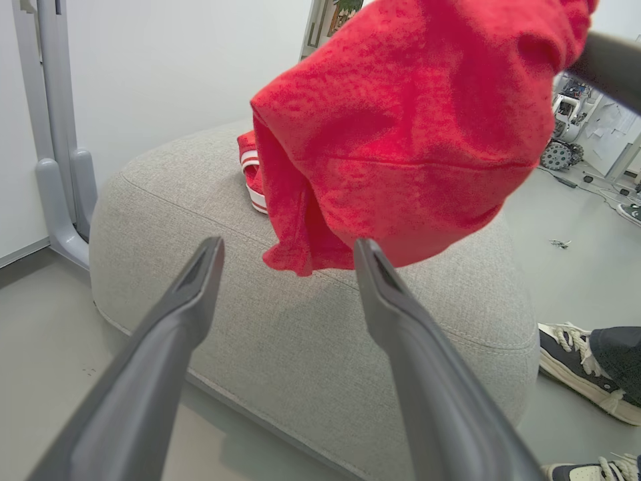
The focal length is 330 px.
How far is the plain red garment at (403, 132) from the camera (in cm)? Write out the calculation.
True size ≈ 12.4 cm
Edge pixels: (258, 144), (552, 120)
Apparent size = √((552 - 258)² + (144 - 120)²) = 295 px
Distance = focal length × true size / apparent size = 330 × 12.4 / 295 = 13.9 cm
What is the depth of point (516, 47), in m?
0.115
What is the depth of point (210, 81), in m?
0.879
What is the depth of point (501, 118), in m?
0.124
